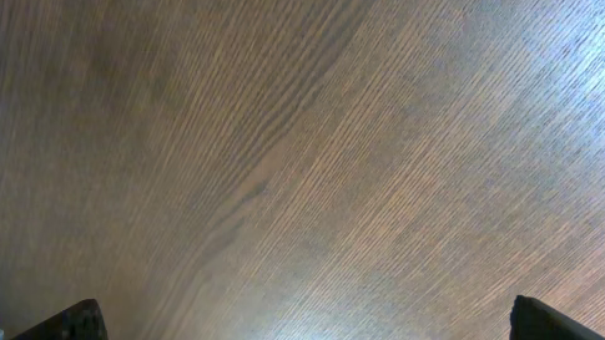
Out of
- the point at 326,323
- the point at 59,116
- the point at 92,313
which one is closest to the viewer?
the point at 92,313

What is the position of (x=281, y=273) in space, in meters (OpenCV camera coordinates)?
(-0.016, 0.079, 0.309)

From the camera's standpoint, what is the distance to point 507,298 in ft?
0.977

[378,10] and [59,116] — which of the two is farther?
[59,116]

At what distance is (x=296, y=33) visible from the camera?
233 millimetres

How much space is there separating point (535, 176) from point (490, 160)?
31 mm

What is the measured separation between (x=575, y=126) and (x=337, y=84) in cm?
14.3

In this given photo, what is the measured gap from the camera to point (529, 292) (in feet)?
0.963

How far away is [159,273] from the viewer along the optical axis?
323 mm

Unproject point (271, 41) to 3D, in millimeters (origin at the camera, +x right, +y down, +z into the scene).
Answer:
(-18, -75, 237)

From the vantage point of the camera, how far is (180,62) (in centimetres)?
24.7

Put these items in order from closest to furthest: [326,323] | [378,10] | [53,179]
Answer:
[378,10], [53,179], [326,323]

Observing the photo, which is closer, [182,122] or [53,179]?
[182,122]

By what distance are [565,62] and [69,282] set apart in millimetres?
394

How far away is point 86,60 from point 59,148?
72 millimetres

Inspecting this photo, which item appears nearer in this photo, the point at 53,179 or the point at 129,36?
the point at 129,36

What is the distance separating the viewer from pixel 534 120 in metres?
0.241

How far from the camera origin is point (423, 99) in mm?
242

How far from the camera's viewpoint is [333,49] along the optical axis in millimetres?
235

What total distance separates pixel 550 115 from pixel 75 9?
0.290 meters

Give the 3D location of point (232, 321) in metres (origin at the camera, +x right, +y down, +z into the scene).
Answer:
(-0.059, 0.128, 0.337)

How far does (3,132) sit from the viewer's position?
0.925 feet

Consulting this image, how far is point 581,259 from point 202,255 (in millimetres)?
271
